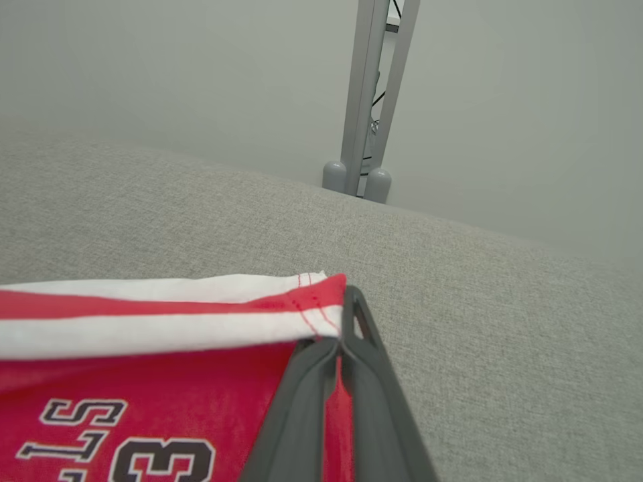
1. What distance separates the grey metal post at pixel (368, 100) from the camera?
approx. 18.9in
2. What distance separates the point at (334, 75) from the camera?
approx. 18.5in
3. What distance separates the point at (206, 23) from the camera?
approx. 18.7in
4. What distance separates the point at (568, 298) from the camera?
approx. 8.0in
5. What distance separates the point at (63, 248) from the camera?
approx. 7.6in
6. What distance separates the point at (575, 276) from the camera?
approx. 8.8in
